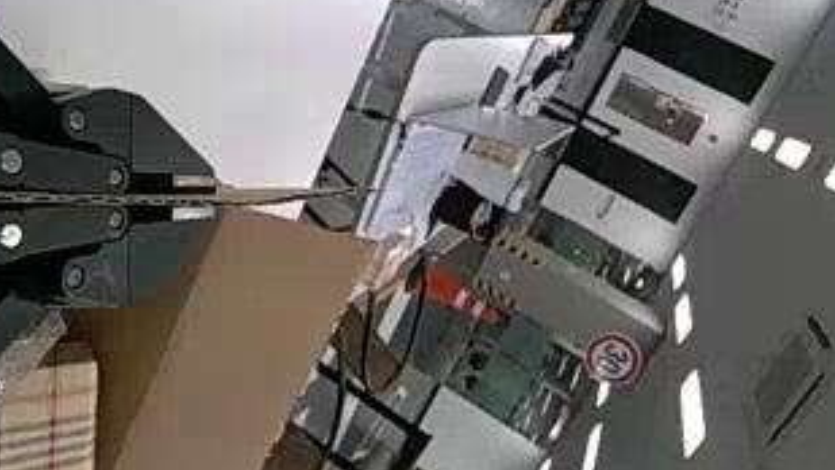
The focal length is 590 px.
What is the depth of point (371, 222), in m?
1.106
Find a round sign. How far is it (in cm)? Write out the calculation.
Pixel: (614, 355)
Opposite edges: (585, 357), (641, 357)
Size in the image = 641 − 585 = 56 px
True size ≈ 45.6 cm
Distance from the camera = focal length × true size / size in the image = 590 × 45.6 / 56 = 480.4 cm
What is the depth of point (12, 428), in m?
0.234
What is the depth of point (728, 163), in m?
9.681
